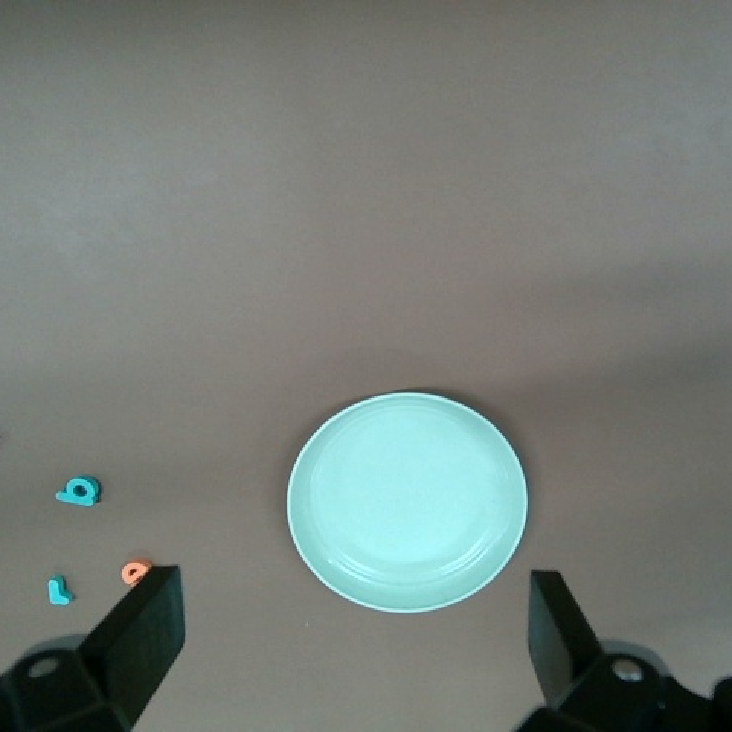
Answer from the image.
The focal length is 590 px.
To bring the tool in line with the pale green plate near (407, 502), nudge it right.
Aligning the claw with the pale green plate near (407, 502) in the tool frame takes 21 millimetres to the right and 96 millimetres down.
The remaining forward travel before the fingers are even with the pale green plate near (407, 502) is 338 millimetres.
